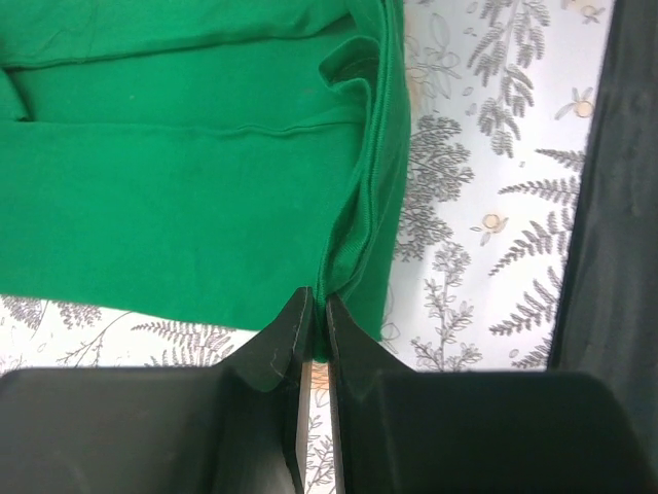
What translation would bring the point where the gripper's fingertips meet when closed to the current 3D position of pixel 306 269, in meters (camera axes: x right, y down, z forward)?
(-0.006, -0.008, 0.075)

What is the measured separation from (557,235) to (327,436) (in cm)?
16.0

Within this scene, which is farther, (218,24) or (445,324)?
(218,24)

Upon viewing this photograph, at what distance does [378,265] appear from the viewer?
205 mm

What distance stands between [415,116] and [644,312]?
14.9cm

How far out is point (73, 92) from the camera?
10.55 inches

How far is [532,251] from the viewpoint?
204 mm

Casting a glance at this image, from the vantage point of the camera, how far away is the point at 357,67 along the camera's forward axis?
0.214 metres

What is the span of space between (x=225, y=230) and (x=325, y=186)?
0.064 m

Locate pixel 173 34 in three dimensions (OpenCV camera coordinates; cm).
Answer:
(-9.3, -13.7, 25.2)

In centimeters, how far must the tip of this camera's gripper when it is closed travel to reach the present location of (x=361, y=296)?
5.6

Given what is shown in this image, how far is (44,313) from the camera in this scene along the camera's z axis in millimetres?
264

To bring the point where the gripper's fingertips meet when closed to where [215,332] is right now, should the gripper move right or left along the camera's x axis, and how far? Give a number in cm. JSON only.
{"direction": "left", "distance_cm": 6.1}

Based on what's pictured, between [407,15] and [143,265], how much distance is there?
0.213 meters

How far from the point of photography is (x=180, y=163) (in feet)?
0.807

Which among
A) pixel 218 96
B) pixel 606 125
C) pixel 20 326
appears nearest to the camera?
pixel 606 125

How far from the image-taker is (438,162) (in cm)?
21.7

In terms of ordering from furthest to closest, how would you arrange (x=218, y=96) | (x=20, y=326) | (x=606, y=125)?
(x=20, y=326), (x=218, y=96), (x=606, y=125)

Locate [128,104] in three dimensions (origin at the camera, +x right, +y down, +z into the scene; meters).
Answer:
(-0.124, -0.094, 0.258)

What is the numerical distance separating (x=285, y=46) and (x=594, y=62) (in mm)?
167

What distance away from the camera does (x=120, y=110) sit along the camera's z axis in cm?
25.8

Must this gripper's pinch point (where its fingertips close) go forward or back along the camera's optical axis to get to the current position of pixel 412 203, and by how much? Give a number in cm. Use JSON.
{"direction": "forward", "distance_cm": 6.9}

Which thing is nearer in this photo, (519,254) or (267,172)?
(519,254)

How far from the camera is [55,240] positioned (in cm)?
25.8

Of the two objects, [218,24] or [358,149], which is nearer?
[358,149]

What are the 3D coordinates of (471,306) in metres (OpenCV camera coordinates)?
(0.078, 0.029, 0.208)

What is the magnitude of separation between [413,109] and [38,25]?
0.871ft
